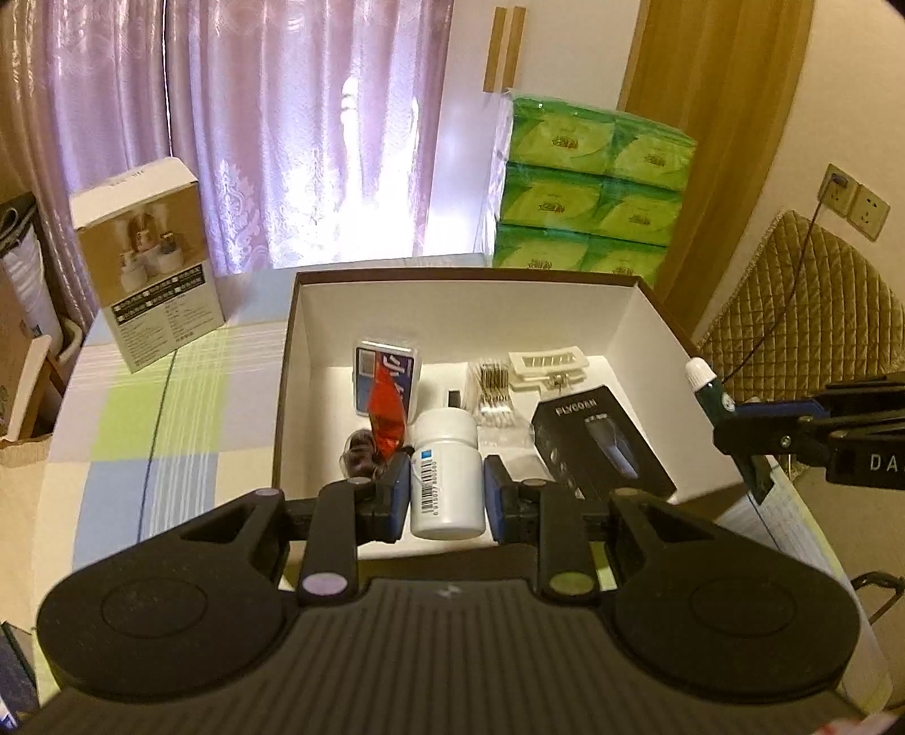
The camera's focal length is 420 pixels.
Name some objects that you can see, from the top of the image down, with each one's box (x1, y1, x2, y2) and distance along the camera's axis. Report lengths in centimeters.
1. purple curtain: [0, 0, 453, 326], 110.0 cm
2. green tissue pack: [497, 96, 696, 192], 44.1 cm
3. brown cardboard box: [70, 158, 223, 372], 30.2 cm
4. green tissue pack: [499, 163, 682, 247], 50.7 cm
5. green tissue pack: [493, 225, 667, 286], 53.9 cm
6. open white box: [274, 269, 740, 559], 40.4 cm
7. red foil packet: [368, 360, 406, 462], 31.0 cm
8. black Flycorn box: [532, 387, 676, 500], 34.0 cm

